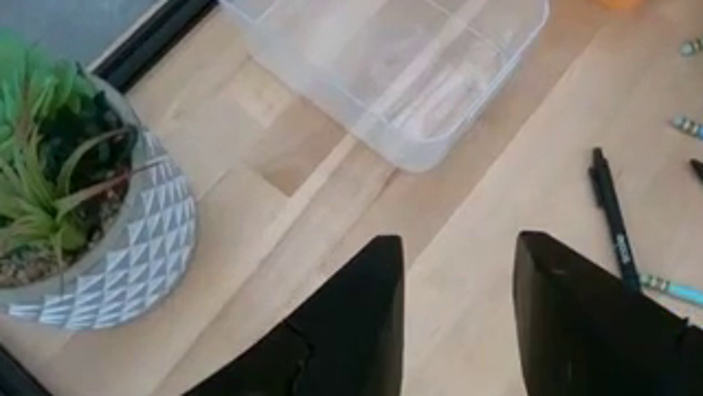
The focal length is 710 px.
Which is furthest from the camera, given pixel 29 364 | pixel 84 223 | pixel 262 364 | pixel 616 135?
pixel 616 135

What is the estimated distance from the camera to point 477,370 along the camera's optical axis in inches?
17.95

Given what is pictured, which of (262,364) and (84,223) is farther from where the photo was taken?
(84,223)

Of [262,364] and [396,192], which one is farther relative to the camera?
[396,192]

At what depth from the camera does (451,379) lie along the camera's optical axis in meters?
0.46

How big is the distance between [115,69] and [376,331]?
48.7 cm

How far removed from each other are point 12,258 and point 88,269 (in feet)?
0.11

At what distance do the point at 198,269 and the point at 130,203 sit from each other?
0.406 ft

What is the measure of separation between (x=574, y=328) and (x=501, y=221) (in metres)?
0.42

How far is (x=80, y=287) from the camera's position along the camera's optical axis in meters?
0.37

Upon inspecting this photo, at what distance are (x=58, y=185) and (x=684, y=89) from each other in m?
0.43

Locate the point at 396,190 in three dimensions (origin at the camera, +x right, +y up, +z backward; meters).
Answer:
(0.032, 0.006, -0.494)

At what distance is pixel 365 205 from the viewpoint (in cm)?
49.1

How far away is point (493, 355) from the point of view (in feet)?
1.50

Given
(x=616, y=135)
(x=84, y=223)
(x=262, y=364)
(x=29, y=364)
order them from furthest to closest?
(x=616, y=135)
(x=29, y=364)
(x=84, y=223)
(x=262, y=364)

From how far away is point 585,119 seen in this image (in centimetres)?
50.6

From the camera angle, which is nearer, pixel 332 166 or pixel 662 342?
pixel 662 342

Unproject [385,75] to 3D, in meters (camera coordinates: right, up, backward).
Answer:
(0.025, 0.090, -0.519)

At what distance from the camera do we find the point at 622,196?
487 mm

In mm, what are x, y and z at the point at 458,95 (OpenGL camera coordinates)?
(78, 75, -514)

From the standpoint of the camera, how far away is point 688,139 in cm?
49.9

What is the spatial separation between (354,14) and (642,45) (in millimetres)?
221

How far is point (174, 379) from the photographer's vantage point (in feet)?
1.51
